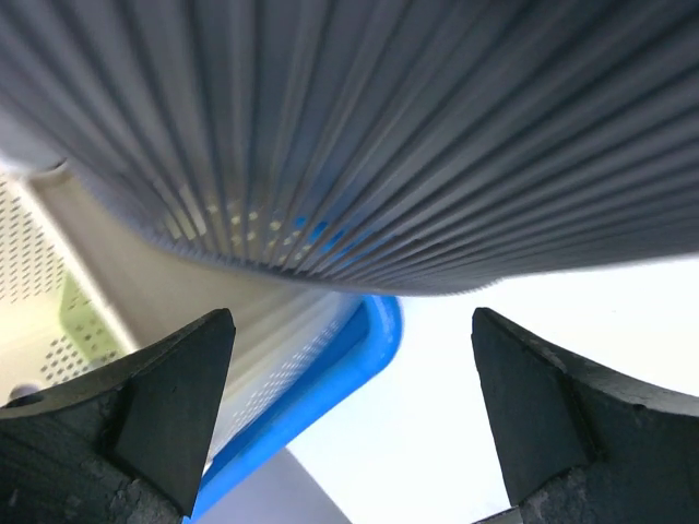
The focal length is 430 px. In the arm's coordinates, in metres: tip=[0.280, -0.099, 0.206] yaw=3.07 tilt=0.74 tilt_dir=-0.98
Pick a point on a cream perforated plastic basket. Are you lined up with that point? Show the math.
Cream perforated plastic basket: at (144, 292)
Where the gripper would land if lowered vertically: (479, 214)
Gap right in the picture ≈ -0.075 m
Gap up in the picture ≈ 0.004 m
Picture right, in the arm's axes = (cos(yaw), sin(yaw)) = (cos(3.07), sin(3.07)) = (-0.997, 0.072)
Picture up, in the arm's axes = (-sin(yaw), cos(yaw)) = (-0.072, -0.997)
Move = gap right * picture right + gap up * picture up = -0.075 * (-0.997, 0.072) + 0.004 * (-0.072, -0.997) = (0.074, -0.009) m
Goal = tip + move = (0.280, -0.099) + (0.074, -0.009) = (0.354, -0.108) m
Length of the move = sqrt(0.074^2 + (-0.009)^2) = 0.075 m
Lined up (within 0.02 m)? 0.075 >= 0.02, so no
